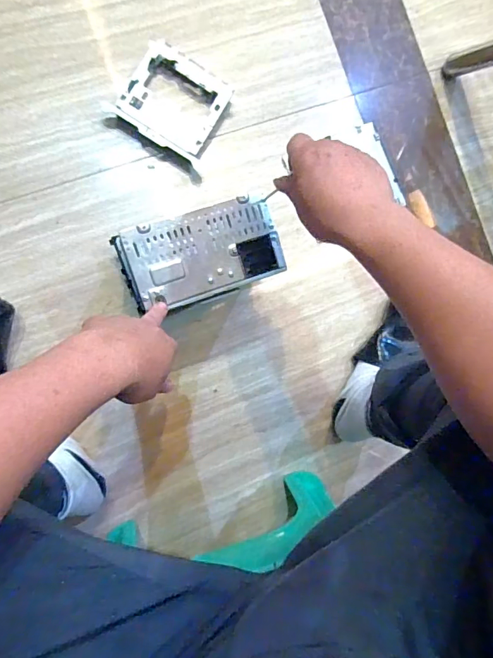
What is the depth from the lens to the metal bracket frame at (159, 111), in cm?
70.2
